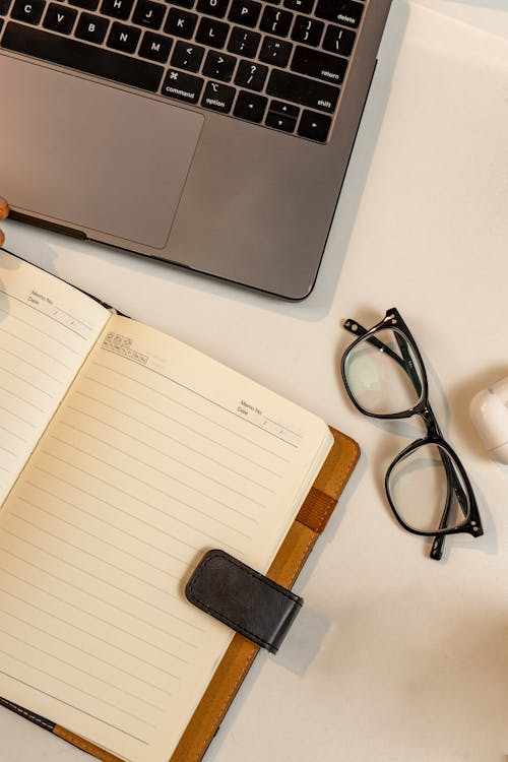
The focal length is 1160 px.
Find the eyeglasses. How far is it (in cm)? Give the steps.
Pixel: (427, 457)
Edges: (350, 319), (441, 557)
Size in pixels = √((441 − 350)² + (557 − 319)²) = 255 px
Real size ≈ 14.9 cm
Distance = focal length × real size ÷ size in pixels = 1160 × 14.9 ÷ 255 = 67.8 cm
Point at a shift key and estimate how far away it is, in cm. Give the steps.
Pixel: (303, 90)
Edges: (268, 80), (336, 102)
Size in pixels = √((336 − 268)² + (102 − 80)²) = 71 px
Real size ≈ 4.1 cm
Distance = focal length × real size ÷ size in pixels = 1160 × 4.1 ÷ 71 = 67.0 cm
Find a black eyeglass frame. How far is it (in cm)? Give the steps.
Pixel: (430, 426)
Edges: (377, 324), (456, 533)
Size in pixels = √((456 − 377)² + (533 − 324)²) = 223 px
Real size ≈ 12.9 cm
Distance = focal length × real size ÷ size in pixels = 1160 × 12.9 ÷ 223 = 67.1 cm
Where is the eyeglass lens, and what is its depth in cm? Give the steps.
Pixel: (429, 490)
Edges: (410, 451), (447, 528)
Size in pixels = √((447 − 410)² + (528 − 451)²) = 85 px
Real size ≈ 5.0 cm
Distance = focal length × real size ÷ size in pixels = 1160 × 5.0 ÷ 85 = 68.2 cm
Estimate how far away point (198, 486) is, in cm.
64.2
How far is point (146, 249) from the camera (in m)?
0.66
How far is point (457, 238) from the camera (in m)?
0.69
